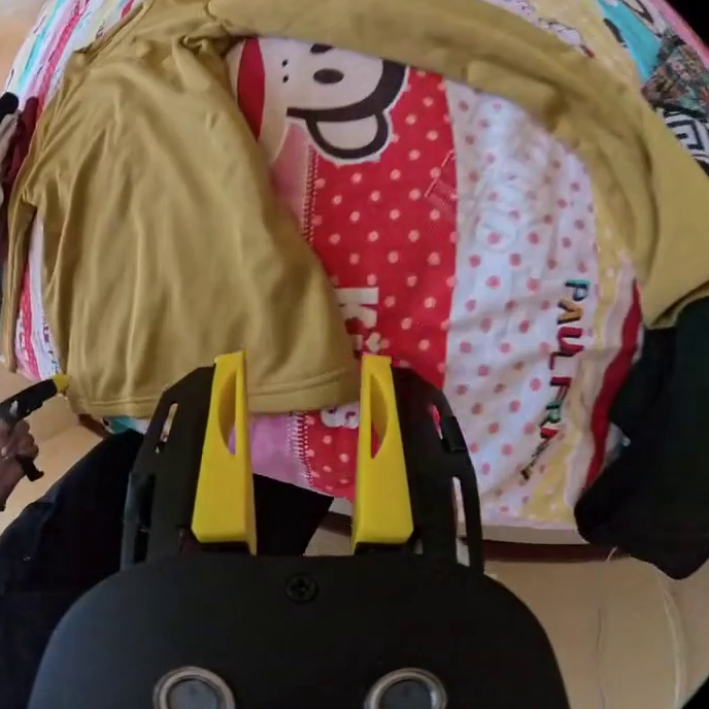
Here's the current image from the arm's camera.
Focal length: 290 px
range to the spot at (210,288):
0.265 meters
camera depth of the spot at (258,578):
0.042 meters
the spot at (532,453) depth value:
0.233 meters
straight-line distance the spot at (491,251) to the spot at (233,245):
0.233 meters
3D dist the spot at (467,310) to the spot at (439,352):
0.043 meters
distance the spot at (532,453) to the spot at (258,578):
0.268 meters
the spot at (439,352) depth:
0.247 meters
